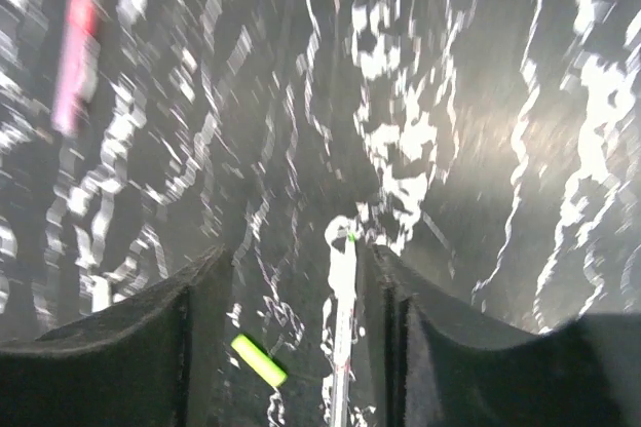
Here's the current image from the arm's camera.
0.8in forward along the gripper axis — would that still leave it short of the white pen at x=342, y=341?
Yes
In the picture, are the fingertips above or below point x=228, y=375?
Above
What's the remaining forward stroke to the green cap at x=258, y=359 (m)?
0.029m
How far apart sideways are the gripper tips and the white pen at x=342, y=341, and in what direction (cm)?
Right: 2.3cm
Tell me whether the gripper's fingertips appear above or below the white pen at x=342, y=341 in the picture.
Above
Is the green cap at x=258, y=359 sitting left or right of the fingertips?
Left
